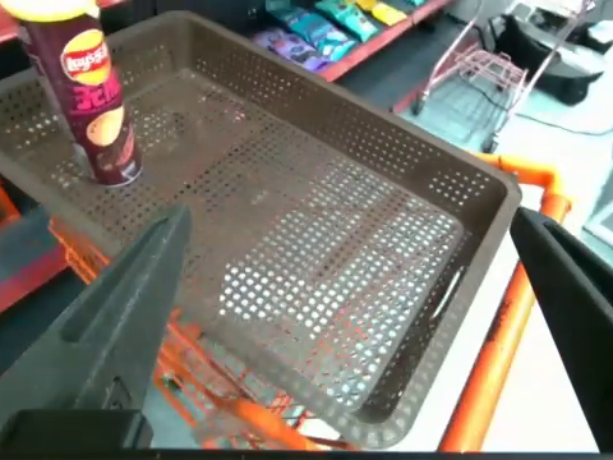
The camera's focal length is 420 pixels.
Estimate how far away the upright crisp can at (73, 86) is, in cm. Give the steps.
Real size ≈ 5.9 cm
Edges: (49, 99), (112, 67)
Apparent size = √((112 - 49)² + (99 - 67)²) = 71 px
Distance = focal length · real size / apparent size = 420 · 5.9 / 71 = 34.9 cm
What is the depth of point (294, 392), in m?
0.29
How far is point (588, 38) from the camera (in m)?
1.98
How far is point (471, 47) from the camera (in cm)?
188.1
